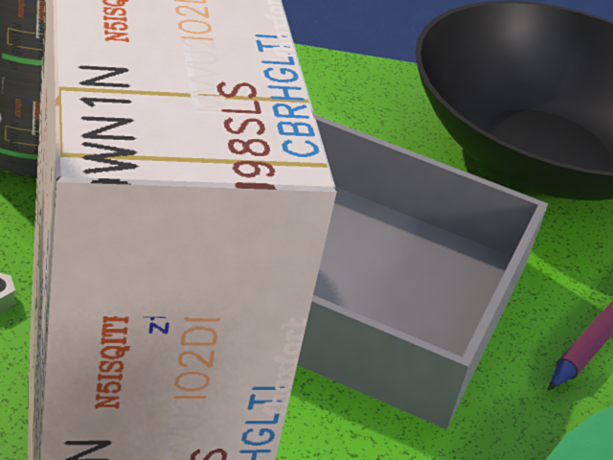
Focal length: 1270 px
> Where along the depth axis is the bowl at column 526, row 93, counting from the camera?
Roughly 72.6 cm.
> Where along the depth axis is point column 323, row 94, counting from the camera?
Roughly 70.2 cm.
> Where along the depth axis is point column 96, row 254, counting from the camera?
Roughly 27.4 cm.
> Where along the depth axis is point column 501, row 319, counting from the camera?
Roughly 57.9 cm.
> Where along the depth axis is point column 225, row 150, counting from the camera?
Roughly 27.7 cm.
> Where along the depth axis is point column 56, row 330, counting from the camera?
Roughly 28.6 cm.
